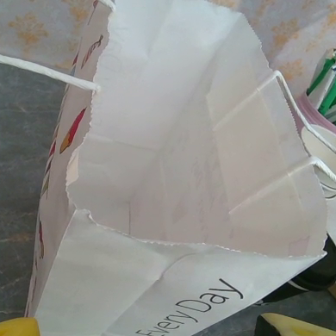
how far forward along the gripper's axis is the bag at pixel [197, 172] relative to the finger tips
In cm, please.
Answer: 19.8
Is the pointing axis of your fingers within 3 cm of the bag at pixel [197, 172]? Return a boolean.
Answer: False
